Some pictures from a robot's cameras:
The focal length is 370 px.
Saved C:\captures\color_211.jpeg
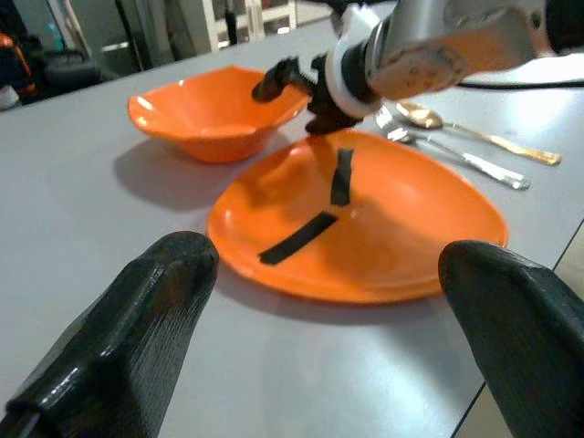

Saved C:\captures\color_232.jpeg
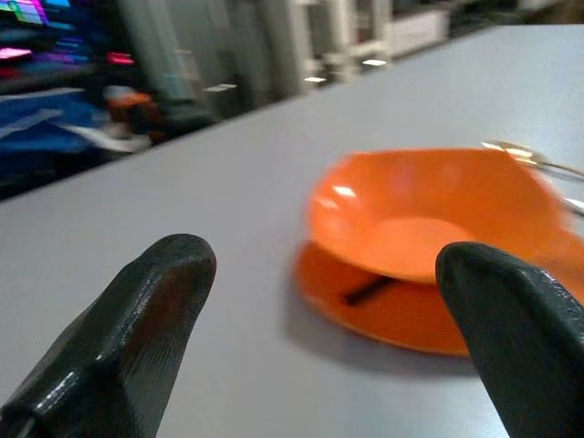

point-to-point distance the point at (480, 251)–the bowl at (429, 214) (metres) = 0.277
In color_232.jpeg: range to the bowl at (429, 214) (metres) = 0.353
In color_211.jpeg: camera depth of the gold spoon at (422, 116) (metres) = 0.458
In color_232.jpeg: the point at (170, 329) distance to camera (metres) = 0.077
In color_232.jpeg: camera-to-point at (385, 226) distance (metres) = 0.351
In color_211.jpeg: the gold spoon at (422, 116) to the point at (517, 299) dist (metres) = 0.428
